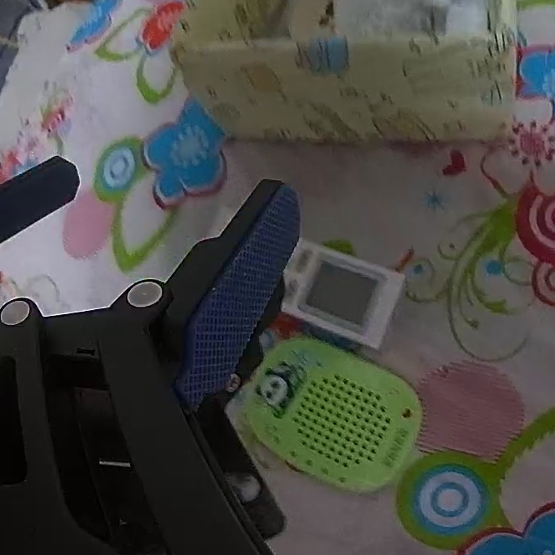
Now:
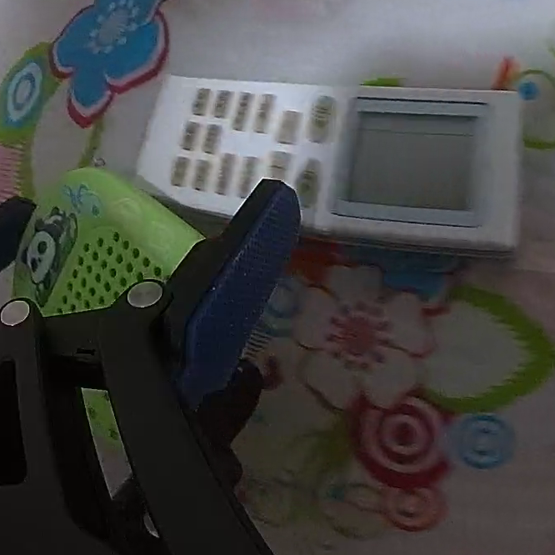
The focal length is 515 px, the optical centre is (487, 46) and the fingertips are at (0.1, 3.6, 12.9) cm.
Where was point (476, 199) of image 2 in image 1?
[366, 322]
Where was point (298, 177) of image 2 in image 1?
[286, 285]
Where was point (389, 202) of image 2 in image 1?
[326, 310]
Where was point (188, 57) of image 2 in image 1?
[237, 190]
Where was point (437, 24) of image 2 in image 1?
[380, 215]
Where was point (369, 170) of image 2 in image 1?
[320, 292]
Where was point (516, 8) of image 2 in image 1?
[427, 217]
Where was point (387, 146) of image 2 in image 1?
[332, 283]
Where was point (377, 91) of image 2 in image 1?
[334, 254]
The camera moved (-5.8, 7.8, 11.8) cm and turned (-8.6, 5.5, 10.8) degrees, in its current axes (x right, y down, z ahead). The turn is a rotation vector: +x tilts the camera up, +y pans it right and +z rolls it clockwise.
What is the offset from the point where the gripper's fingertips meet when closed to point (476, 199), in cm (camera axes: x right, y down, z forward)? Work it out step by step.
In image 1: (366, 322)
Lens distortion: too large to triangulate
Estimated depth ~ 12.8 cm
Right of the camera = (x - centre x) * depth / focal length = (476 - 487) * 12.8 / 515 = -0.3 cm
Down from the camera = (y - centre y) * depth / focal length = (199 - 46) * 12.8 / 515 = 3.8 cm
From the fingertips = (right, down, depth) - fingertips = (-0.3, 3.8, 12.8) - (0.1, 3.6, 12.9) = (-0.4, 0.2, -0.1) cm
Would the fingertips close on that exact spot? yes
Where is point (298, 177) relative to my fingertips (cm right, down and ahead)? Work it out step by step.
In image 1: (286, 285)
Lens distortion: too large to triangulate
Estimated depth ~ 13.2 cm
Right of the camera ~ -5.2 cm
Down from the camera ~ 3.6 cm
From the fingertips = (right, down, depth) - fingertips = (-5.2, 3.6, 13.2) - (0.1, 3.6, 12.9) = (-5.3, 0.0, 0.3) cm
Would the fingertips close on that exact spot? no
